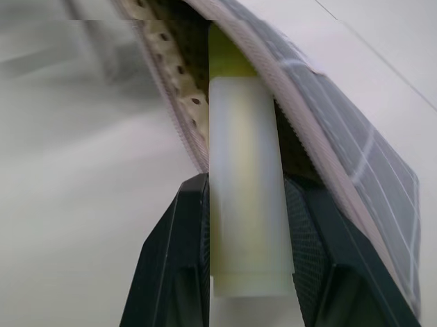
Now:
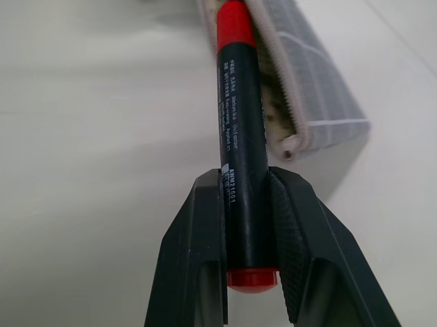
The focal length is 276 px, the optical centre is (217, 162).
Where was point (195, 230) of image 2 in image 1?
on the gripper
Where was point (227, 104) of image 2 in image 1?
moved
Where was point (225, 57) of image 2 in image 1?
moved
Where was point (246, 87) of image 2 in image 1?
moved
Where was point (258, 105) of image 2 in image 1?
moved
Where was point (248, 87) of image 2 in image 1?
moved
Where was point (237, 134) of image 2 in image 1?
moved
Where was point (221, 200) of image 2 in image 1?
on the gripper
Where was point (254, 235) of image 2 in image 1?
moved
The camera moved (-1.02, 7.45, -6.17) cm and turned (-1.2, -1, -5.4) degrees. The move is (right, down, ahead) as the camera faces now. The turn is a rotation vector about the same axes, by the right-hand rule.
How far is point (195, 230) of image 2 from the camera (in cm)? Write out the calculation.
Same point in image 1: it moves with the camera, so can't triangulate
Depth ~ 6.4 cm
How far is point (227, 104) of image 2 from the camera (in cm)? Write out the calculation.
Same point in image 1: it moved, so can't triangulate
Depth ~ 10.1 cm
